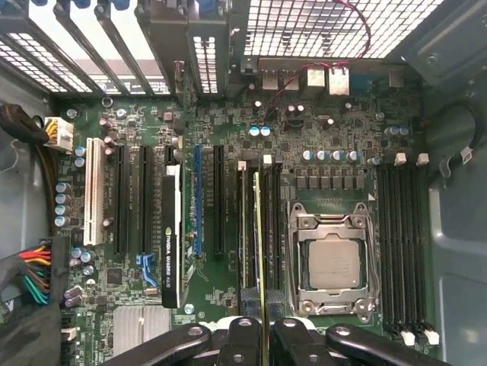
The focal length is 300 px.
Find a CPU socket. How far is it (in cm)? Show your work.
Pixel: (332, 276)
Edge pixels: (332, 214), (332, 314)
Size in pixels = 314 - 214 = 100 px
True size ≈ 8.3 cm
Distance = focal length · true size / size in pixels = 300 · 8.3 / 100 = 24.9 cm
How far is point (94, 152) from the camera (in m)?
0.241
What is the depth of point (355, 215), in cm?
25.8
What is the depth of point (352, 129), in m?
0.269
